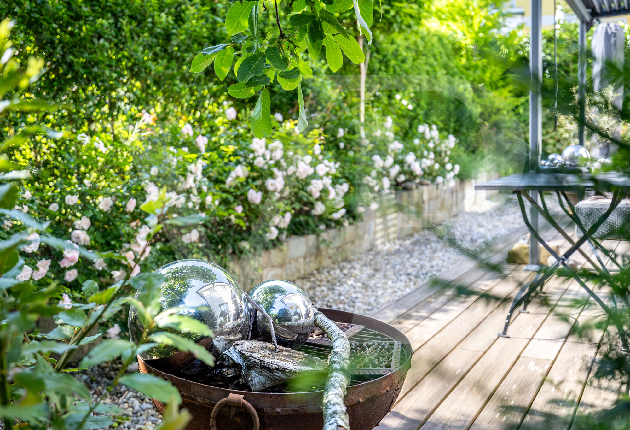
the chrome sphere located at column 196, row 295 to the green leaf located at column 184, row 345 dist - 23.0 in
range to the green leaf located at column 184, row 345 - 34.5 in
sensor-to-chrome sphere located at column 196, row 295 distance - 57.2 in
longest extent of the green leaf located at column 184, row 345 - 3.5 in
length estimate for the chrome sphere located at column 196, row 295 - 10.6 in
